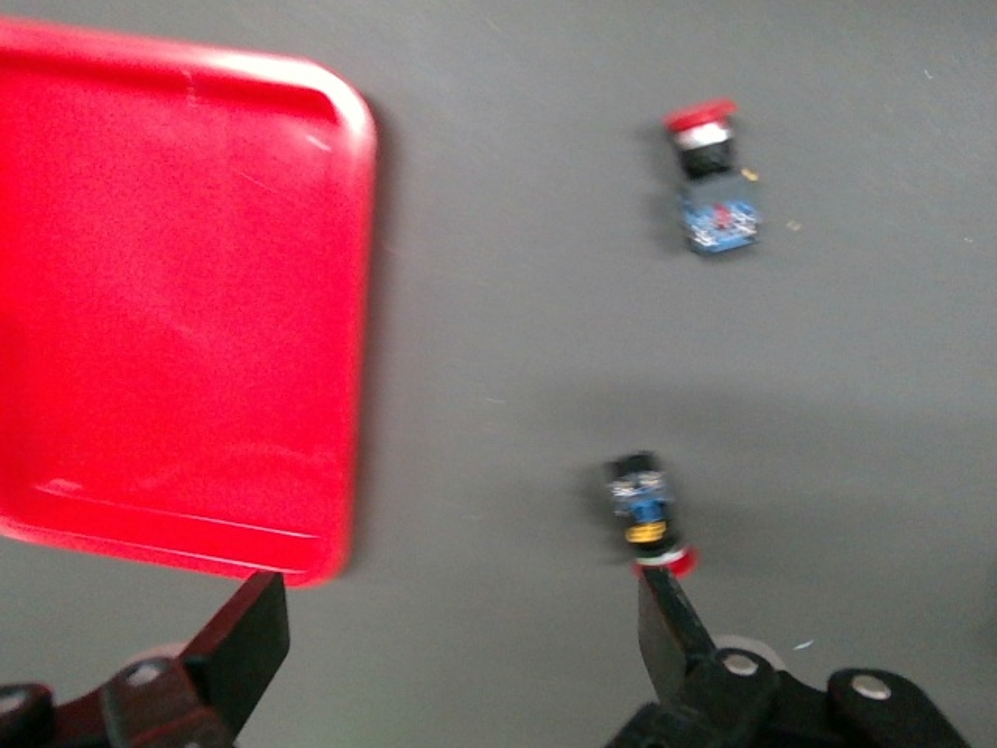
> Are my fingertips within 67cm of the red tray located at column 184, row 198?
Yes.
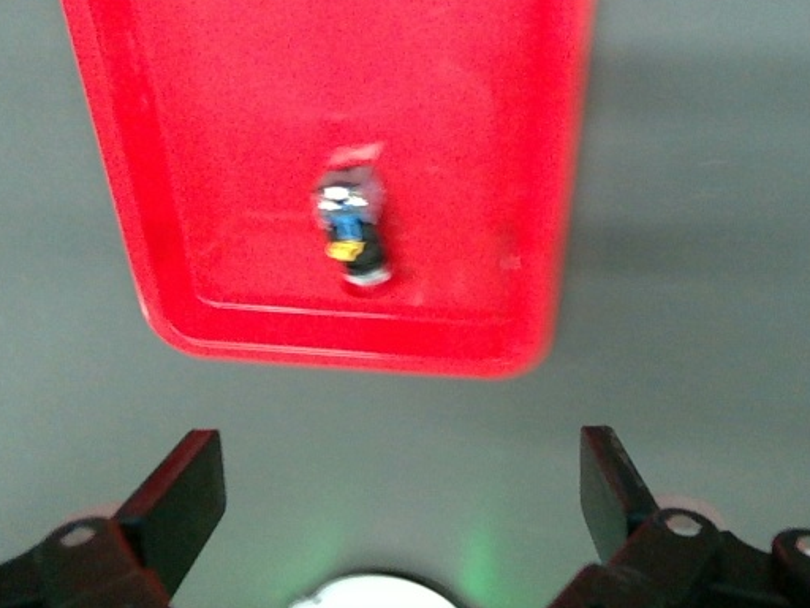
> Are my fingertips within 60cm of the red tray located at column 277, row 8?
Yes.
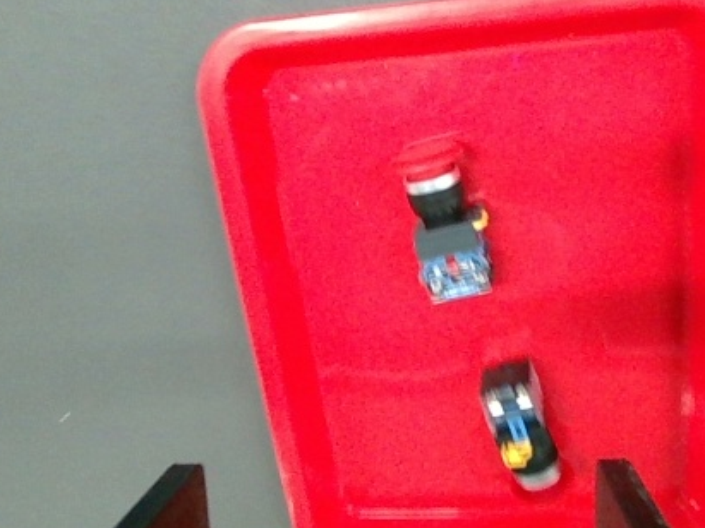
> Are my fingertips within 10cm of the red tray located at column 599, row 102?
No.
